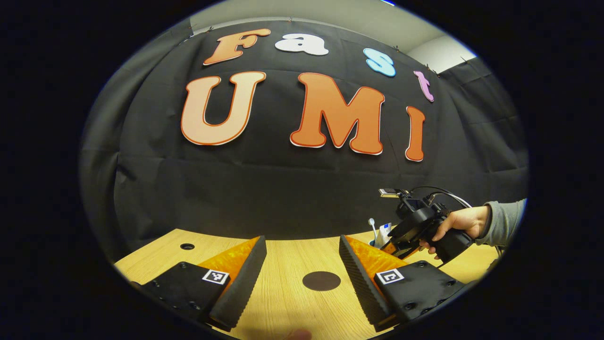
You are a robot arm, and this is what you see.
(1) Would you say the spot at (275, 79) is behind the spot at (410, 83), depth-wise, from the camera's view? Return a boolean.
Solution: false
(2) Estimate the distance between the camera and the spot at (274, 208). Give it in millimeters.
Solution: roughly 503 millimeters
(3) i need the depth for the spot at (312, 167)
Give it in millimeters.
Solution: roughly 503 millimeters
(4) How far away from the viewer does the spot at (259, 224) sit? Give it in millimeters.
Solution: roughly 504 millimeters
